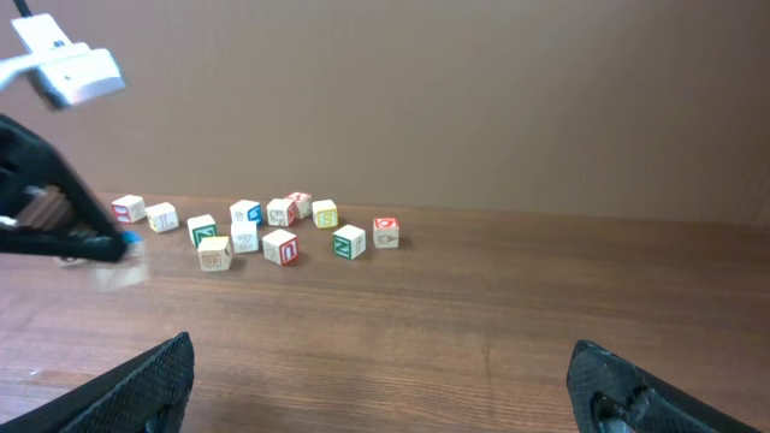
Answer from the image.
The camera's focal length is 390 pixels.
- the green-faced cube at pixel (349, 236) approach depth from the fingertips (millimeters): 358
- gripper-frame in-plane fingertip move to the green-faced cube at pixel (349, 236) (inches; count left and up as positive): 1.6, -6.0
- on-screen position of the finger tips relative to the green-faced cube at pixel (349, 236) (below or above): below
